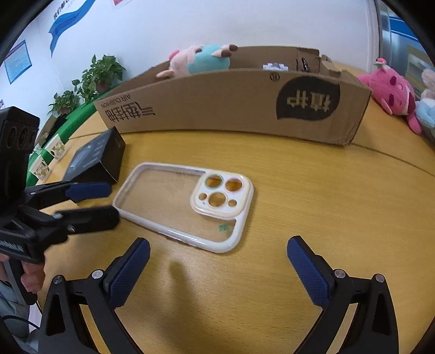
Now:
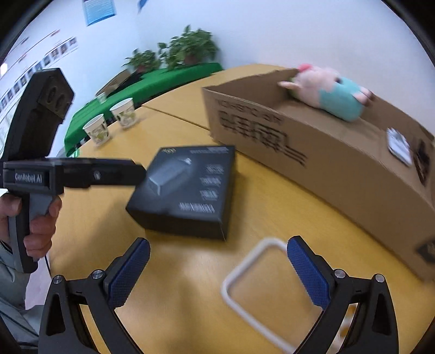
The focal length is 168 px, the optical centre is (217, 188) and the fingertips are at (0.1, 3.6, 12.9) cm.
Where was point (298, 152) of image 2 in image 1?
[146, 108]
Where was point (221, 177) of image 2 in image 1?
[103, 143]
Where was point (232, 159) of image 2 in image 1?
[112, 134]
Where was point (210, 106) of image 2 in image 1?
[101, 111]
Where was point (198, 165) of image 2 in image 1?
[93, 145]
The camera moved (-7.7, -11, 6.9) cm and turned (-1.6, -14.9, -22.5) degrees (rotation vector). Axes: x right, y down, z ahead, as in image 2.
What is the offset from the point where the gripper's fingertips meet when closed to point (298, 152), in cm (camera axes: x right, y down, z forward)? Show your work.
Same point in image 1: (146, 108)
Lens distortion: too large to triangulate
Depth by eye ≈ 15.6 cm
Right of the camera ≈ 8.3 cm
Down from the camera ≈ -3.8 cm
Offset = (right, down, depth) - fingertips = (8.3, -3.8, 15.6) - (0.1, 3.6, 12.9) = (8.2, -7.4, 2.7) cm
Between the fingers? no
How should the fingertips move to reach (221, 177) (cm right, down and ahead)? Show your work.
Same point in image 1: (103, 143)
Lens distortion: too large to triangulate
Depth by eye ≈ 16.0 cm
Right of the camera = (x - centre x) × depth / focal length = (221 - 217) × 16.0 / 168 = 0.4 cm
Down from the camera = (y - centre y) × depth / focal length = (177 - 188) × 16.0 / 168 = -1.0 cm
Offset = (right, down, depth) - fingertips = (0.4, -1.0, 16.0) - (0.1, 3.6, 12.9) = (0.3, -4.6, 3.1) cm
Between the fingers? no
